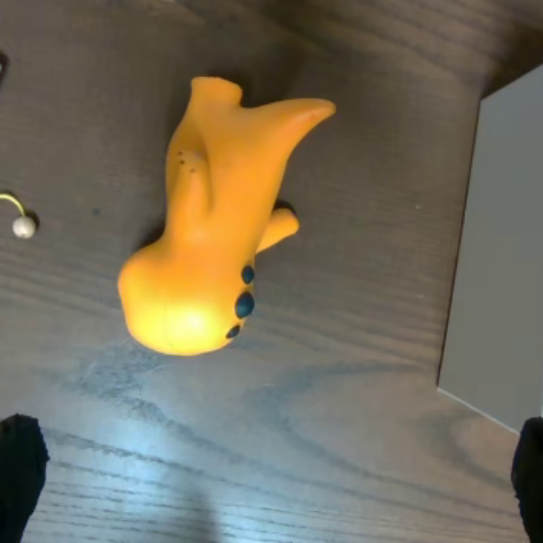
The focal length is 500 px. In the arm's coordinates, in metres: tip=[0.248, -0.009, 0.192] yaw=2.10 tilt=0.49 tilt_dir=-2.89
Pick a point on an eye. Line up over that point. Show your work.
Eye: at (246, 302)
Spot straight below the gripper: (226, 340)
Gap right in the picture: about 0.009 m
Gap up in the picture: about 0.018 m
Picture right, in the arm's axes = (cos(yaw), sin(yaw)) = (cos(2.10), sin(2.10)) = (-0.505, 0.863)
Picture up, in the arm's axes = (-sin(yaw), cos(yaw)) = (-0.863, -0.505)
Move = gap right * picture right + gap up * picture up = 0.009 * (-0.505, 0.863) + 0.018 * (-0.863, -0.505) = (-0.020, -0.001) m
Goal = tip + move = (0.248, -0.009) + (-0.020, -0.001) = (0.228, -0.010) m
Distance to move = sqrt((-0.020)^2 + (-0.001)^2) = 0.02002 m
Lined up to begin with (within 0.02 m)? 0.02002 >= 0.02, so no
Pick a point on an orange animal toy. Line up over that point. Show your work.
Orange animal toy: at (187, 275)
Spot straight below the gripper: (226, 340)
Gap right in the picture: about -0.019 m
Gap up in the picture: about 0.032 m
Picture right, in the arm's axes = (cos(yaw), sin(yaw)) = (cos(2.10), sin(2.10)) = (-0.505, 0.863)
Picture up, in the arm's axes = (-sin(yaw), cos(yaw)) = (-0.863, -0.505)
Move = gap right * picture right + gap up * picture up = -0.019 * (-0.505, 0.863) + 0.032 * (-0.863, -0.505) = (-0.018, -0.033) m
Goal = tip + move = (0.248, -0.009) + (-0.018, -0.033) = (0.230, -0.042) m
Distance to move = sqrt((-0.018)^2 + (-0.033)^2) = 0.038 m
Lined up to begin with (within 0.02 m)? 0.038 >= 0.02, so no
